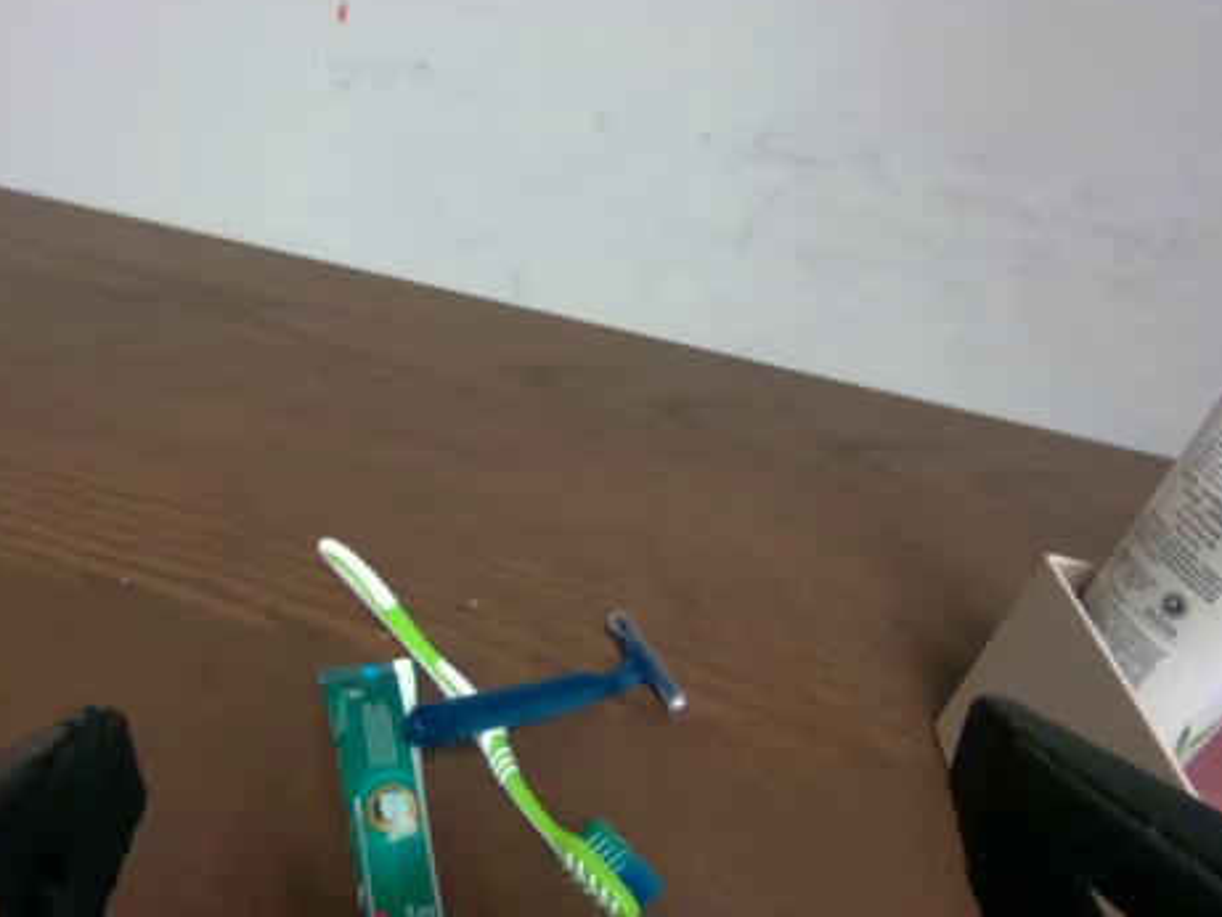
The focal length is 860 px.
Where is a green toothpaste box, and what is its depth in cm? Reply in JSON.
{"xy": [369, 690], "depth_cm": 29.3}
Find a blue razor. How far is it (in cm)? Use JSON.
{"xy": [451, 719], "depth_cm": 28.5}
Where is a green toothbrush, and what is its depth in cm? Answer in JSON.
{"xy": [581, 852], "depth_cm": 25.9}
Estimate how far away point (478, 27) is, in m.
0.528
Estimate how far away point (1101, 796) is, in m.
0.073
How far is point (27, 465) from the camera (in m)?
0.376
